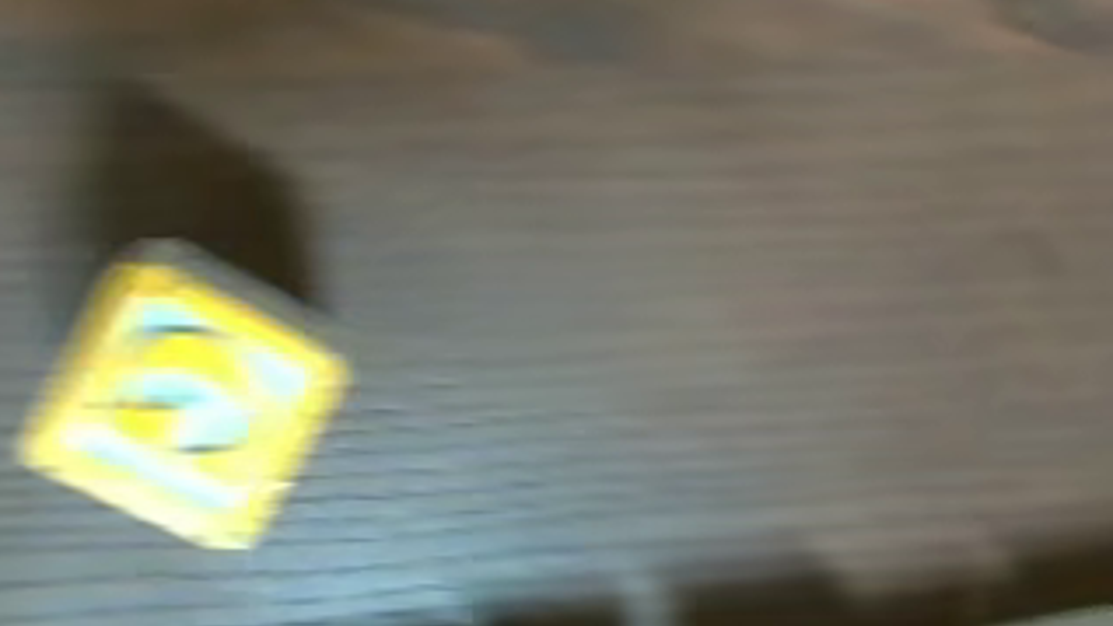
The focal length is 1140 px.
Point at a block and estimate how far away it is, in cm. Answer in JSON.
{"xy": [197, 386], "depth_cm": 14.7}
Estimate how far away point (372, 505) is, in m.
0.187
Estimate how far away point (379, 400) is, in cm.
18.3
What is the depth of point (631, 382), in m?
0.190
